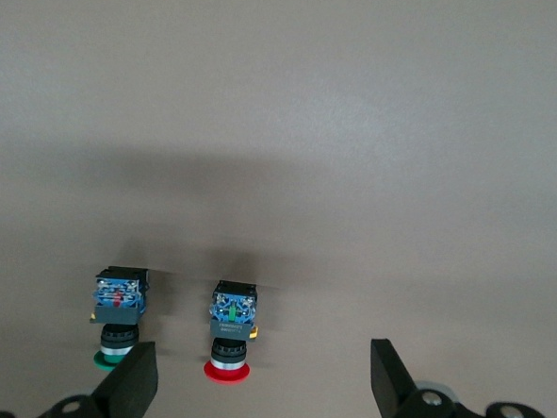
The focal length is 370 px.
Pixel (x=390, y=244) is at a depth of 31.0 centimeters.
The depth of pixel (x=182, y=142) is 29.5 centimeters.
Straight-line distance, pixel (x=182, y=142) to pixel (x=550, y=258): 33.1 centimeters.
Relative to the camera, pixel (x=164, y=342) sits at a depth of 32.6 centimeters.
